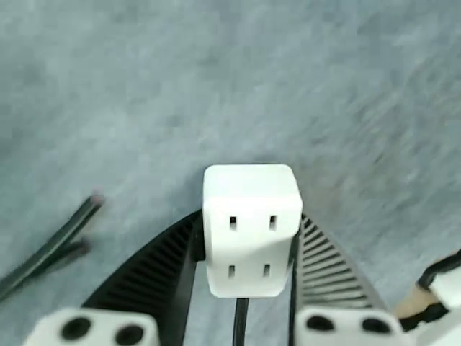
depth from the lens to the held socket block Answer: 10.5 cm
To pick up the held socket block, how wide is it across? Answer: 3.1 cm
